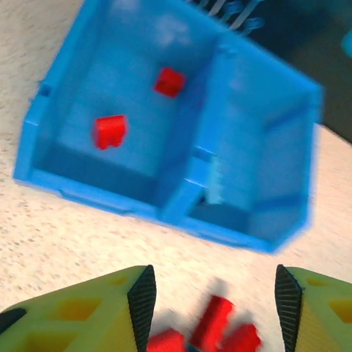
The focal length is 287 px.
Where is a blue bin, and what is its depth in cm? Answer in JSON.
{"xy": [168, 209], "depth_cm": 29.8}
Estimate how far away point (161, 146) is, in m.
0.39
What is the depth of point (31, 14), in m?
0.35
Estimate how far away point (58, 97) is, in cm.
25.9
